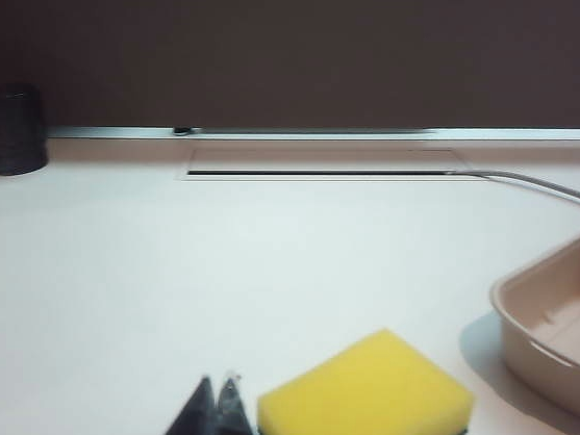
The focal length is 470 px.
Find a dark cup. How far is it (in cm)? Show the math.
Pixel: (11, 128)
Endpoints: (3, 84), (19, 174)
Span in the image = √((19 - 3)² + (174 - 84)²) = 91 px
Real span ≈ 10.6 cm
Depth = focal length × real span / span in the image = 470 × 10.6 / 91 = 54.7 cm
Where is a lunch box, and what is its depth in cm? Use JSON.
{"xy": [548, 323], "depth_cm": 35.7}
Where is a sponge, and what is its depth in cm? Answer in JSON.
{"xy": [367, 395], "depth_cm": 25.4}
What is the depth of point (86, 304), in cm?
36.7
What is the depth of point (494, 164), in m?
0.645
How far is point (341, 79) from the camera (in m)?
0.664
